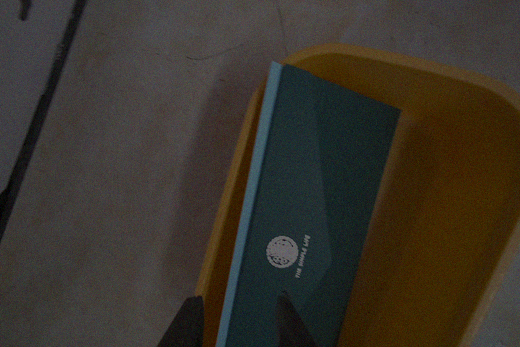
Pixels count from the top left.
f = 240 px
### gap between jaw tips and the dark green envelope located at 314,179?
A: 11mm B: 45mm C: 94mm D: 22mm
C

